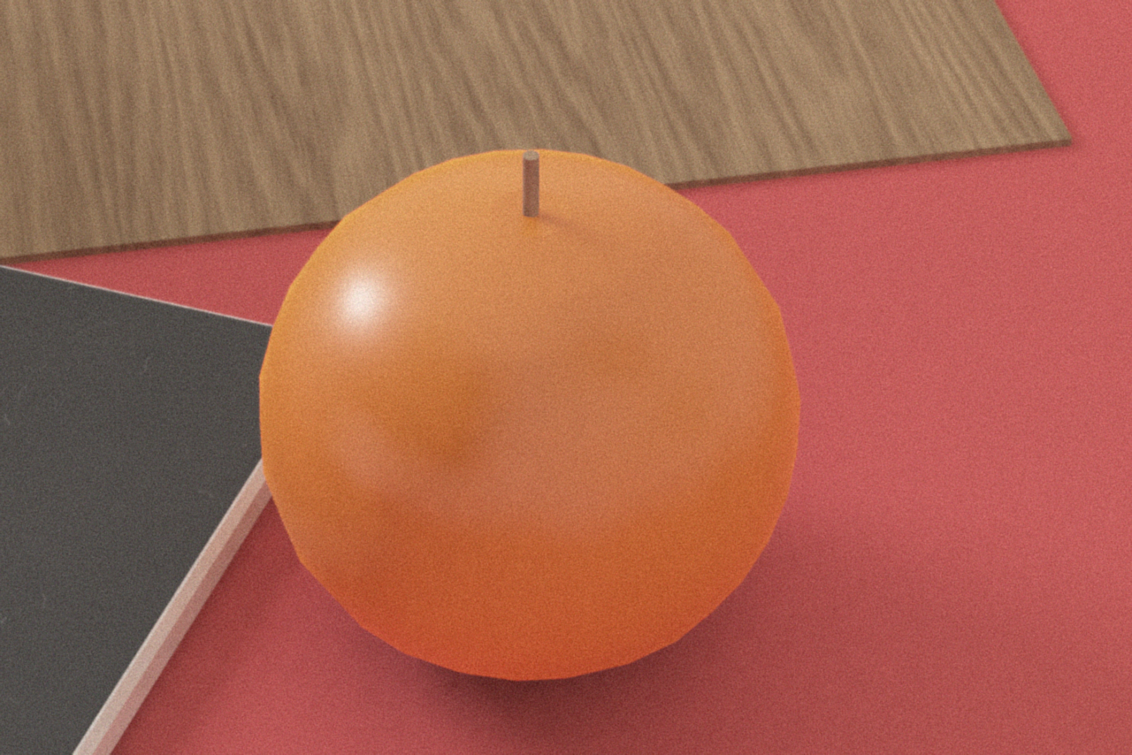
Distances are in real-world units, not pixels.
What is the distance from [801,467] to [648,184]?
0.078m

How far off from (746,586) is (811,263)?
0.290 ft

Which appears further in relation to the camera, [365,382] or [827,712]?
[827,712]

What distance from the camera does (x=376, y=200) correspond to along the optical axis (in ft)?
1.680

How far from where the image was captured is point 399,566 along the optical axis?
0.492 m

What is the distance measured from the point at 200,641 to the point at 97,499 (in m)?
0.031

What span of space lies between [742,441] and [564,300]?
3.4cm

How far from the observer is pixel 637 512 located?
1.593 ft

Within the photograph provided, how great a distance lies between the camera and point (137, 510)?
0.548 metres

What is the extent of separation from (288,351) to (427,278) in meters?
0.027

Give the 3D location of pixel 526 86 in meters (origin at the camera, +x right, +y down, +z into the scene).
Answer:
(-0.008, -0.056, 0.656)

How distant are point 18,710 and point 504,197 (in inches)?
4.19

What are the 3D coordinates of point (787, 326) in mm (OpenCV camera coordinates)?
(39, -9, 601)

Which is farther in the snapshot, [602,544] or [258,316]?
[258,316]

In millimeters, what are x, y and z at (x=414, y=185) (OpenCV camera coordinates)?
(-23, -29, 511)

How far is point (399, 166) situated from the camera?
635 millimetres

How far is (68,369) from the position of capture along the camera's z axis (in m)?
0.576

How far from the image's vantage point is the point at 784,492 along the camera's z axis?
51.2 centimetres

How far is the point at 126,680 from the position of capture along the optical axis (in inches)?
20.37

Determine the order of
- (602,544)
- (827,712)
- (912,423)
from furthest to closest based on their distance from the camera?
(912,423) > (827,712) > (602,544)

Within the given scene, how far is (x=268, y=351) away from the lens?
514 mm

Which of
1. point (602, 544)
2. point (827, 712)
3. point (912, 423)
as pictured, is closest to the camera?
point (602, 544)

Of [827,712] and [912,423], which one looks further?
[912,423]
